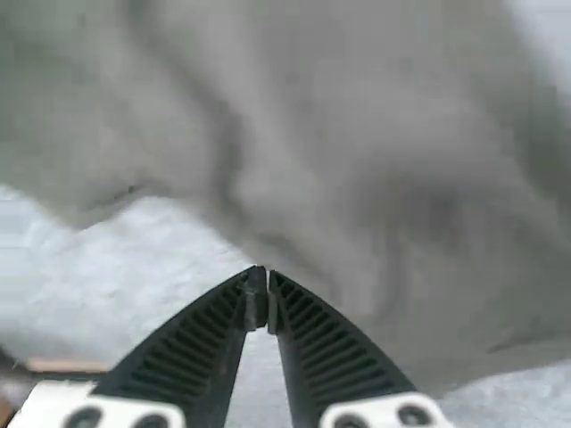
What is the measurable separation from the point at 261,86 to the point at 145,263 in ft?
0.357

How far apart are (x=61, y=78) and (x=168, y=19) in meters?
0.052

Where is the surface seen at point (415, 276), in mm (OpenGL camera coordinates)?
(60, -31, -201)

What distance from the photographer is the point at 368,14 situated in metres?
0.145

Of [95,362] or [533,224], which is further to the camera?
[95,362]

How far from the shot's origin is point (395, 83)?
15.5cm

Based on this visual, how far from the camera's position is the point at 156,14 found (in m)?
0.149

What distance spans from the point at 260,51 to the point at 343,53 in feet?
0.103

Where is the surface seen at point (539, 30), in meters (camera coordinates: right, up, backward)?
(0.088, 0.066, -0.144)

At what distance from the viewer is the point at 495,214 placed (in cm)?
18.0

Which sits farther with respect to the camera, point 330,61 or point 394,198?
point 394,198

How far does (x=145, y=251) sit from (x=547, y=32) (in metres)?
0.194

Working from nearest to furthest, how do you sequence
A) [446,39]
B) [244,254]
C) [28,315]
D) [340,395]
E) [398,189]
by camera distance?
[340,395]
[446,39]
[398,189]
[244,254]
[28,315]

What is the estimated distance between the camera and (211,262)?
20.3 centimetres

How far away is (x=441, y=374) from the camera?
0.234 meters

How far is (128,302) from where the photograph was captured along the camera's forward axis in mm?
220

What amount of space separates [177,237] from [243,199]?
0.040m

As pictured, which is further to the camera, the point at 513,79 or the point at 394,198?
the point at 394,198

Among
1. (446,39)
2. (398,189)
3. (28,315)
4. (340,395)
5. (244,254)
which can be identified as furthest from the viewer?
(28,315)

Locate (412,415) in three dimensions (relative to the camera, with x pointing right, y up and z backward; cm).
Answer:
(2.2, -3.8, -7.5)

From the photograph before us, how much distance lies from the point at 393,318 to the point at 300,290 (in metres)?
0.113

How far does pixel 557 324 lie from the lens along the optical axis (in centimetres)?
20.9

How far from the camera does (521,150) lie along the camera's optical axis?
16.5 cm
